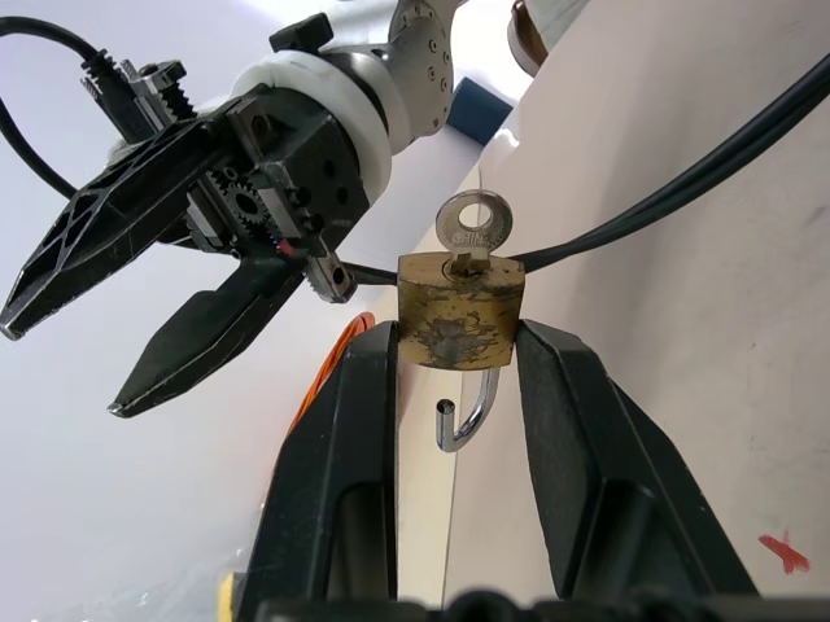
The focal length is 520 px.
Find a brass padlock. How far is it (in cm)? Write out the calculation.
Location: (459, 297)
Edge pixels: (461, 193), (461, 369)
Apparent size = 369 − 193 = 176 px
Real size ≈ 3.6 cm
Depth = focal length × real size / apparent size = 520 × 3.6 / 176 = 10.6 cm
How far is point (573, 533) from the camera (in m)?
0.066
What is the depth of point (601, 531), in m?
0.064
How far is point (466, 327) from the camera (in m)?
0.102
